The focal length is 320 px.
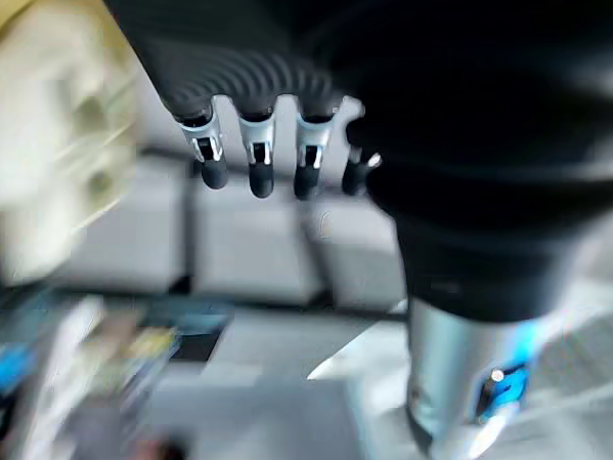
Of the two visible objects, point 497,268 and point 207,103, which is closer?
point 497,268

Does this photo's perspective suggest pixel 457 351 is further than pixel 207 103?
No

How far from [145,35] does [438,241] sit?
7.2 centimetres

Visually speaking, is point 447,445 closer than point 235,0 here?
No

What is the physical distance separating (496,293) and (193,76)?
3.40 inches

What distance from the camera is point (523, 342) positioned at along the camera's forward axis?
0.07 meters

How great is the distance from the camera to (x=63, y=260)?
30.7 cm

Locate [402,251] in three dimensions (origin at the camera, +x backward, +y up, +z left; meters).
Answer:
(-0.069, -0.005, -0.021)

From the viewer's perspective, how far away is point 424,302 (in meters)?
0.07

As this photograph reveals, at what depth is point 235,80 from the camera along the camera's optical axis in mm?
86

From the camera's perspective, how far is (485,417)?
94 millimetres

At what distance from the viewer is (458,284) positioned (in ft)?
0.21

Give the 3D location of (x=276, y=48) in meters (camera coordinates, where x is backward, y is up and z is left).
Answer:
(-0.065, 0.036, 0.006)

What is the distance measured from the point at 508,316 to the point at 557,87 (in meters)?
0.04

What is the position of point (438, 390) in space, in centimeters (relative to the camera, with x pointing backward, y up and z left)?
(-9.4, -4.8, -4.0)

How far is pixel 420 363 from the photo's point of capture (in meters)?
0.09

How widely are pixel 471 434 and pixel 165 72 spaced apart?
0.457 ft

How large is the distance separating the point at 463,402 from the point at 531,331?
0.125 feet

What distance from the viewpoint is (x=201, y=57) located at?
0.248 ft

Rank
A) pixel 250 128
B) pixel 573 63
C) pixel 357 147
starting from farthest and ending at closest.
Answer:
1. pixel 250 128
2. pixel 357 147
3. pixel 573 63

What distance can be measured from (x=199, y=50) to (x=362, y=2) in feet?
0.14

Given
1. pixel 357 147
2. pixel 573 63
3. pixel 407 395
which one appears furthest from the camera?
pixel 407 395

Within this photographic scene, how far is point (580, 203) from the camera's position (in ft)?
0.16
